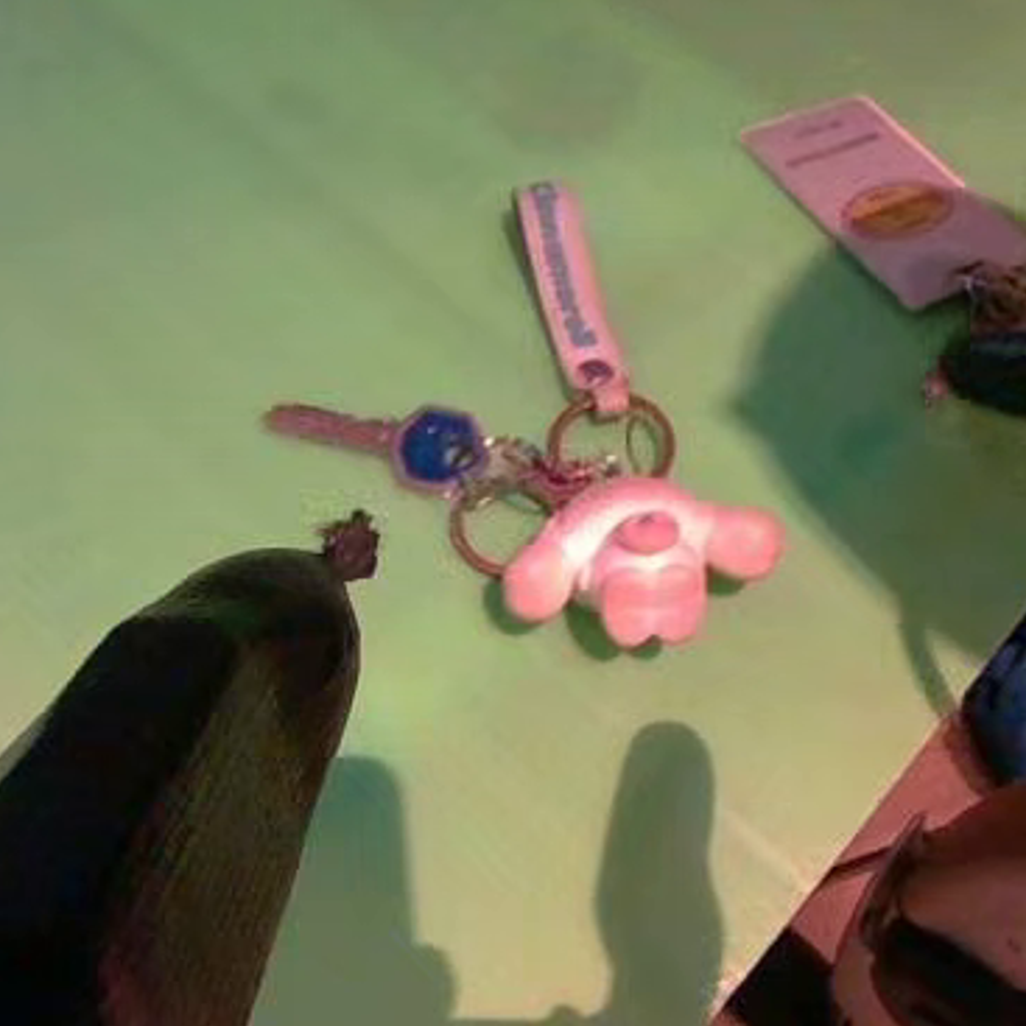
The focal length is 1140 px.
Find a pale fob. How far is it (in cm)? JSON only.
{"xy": [633, 543], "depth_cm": 22.3}
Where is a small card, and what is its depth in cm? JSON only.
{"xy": [845, 160], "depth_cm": 34.3}
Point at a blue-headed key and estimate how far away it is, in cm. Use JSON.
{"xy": [434, 445], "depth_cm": 25.6}
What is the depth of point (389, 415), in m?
0.26
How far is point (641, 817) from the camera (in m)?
0.22
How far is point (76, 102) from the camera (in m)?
0.30
